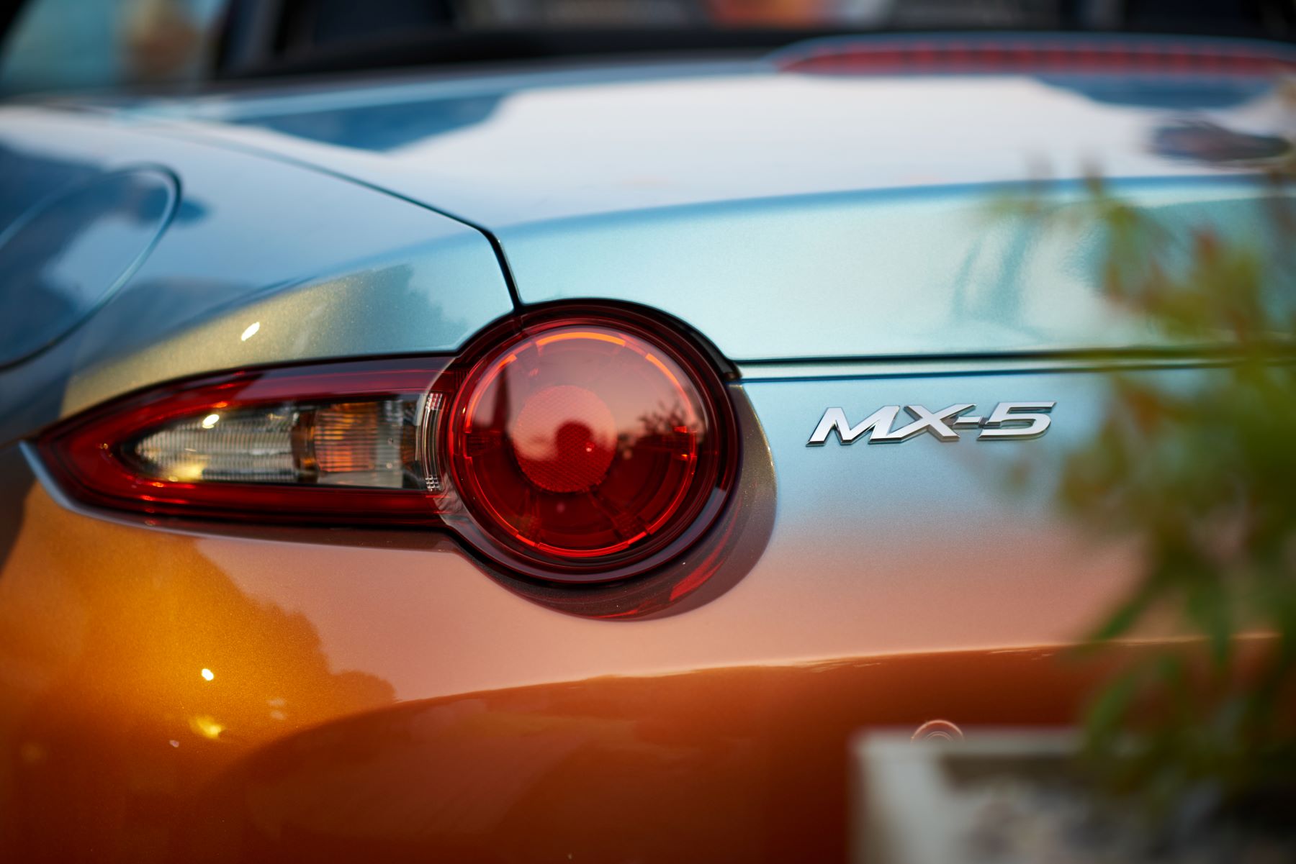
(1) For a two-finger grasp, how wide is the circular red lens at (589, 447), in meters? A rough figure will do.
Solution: 0.15 meters
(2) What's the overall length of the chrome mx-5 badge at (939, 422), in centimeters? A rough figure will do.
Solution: 13 centimeters
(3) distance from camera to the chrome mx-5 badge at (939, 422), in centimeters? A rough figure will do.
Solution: 106 centimeters
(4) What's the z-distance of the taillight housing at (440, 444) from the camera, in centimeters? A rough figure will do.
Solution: 109 centimeters
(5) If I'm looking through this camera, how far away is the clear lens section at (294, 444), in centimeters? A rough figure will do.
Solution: 110 centimeters
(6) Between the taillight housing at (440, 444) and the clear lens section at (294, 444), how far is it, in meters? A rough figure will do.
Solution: 0.08 meters
